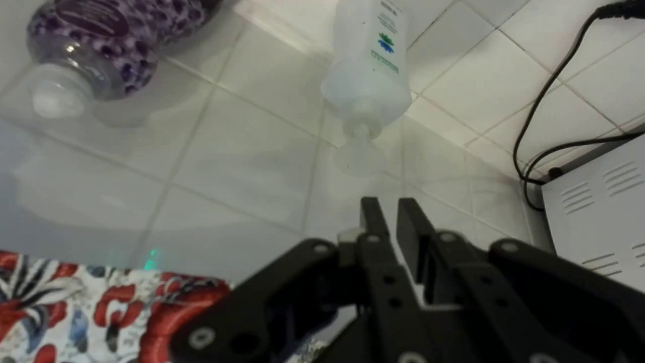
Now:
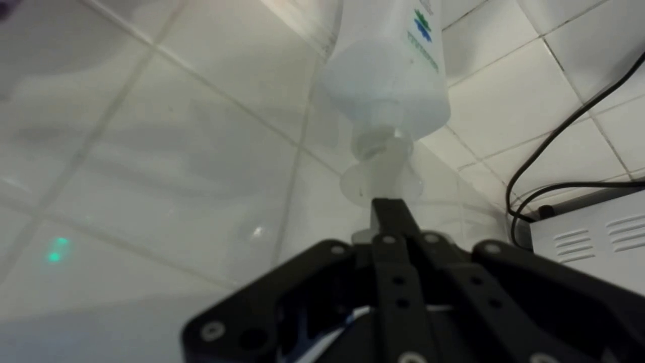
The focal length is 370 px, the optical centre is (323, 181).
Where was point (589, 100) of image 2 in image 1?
[555, 70]
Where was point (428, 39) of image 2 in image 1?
[390, 51]
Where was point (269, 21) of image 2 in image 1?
[290, 53]
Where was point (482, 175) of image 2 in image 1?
[487, 148]
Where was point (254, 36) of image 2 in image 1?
[279, 65]
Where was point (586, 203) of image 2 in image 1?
[587, 159]
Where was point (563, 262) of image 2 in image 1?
[570, 213]
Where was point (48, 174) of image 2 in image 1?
[169, 163]
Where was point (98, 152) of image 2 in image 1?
[192, 150]
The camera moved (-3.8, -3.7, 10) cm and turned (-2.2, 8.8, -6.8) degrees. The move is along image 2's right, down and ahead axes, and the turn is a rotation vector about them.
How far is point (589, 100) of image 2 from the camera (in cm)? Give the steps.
Match in image 1: (555, 70)
Lens distortion: small
Without the rotation = (555, 70) rotated by (2.2, -8.8, 6.8) degrees = (495, 87)
Disparity in x = 495 - 589 = -94 px
Pixels from centre = 495 - 323 = 172 px
Depth = (focal length * move right - pixels from centre * move ahead) / disparity = (370 * (-3.8) - 172 * 10) / (-94) = (-1406 - 1720) / (-94) = -3126 / (-94) = 33.3 cm
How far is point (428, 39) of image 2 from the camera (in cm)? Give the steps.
Match in image 1: (390, 51)
Lens distortion: small
Without the rotation = (390, 51) rotated by (2.2, -8.8, 6.8) degrees = (349, 43)
Disparity in x = 349 - 428 = -79 px
Pixels from centre = 349 - 323 = 26 px
Depth = (focal length * move right - pixels from centre * move ahead) / disparity = (370 * (-3.8) - 26 * 10) / (-79) = (-1406 - 260) / (-79) = -1666 / (-79) = 21.1 cm
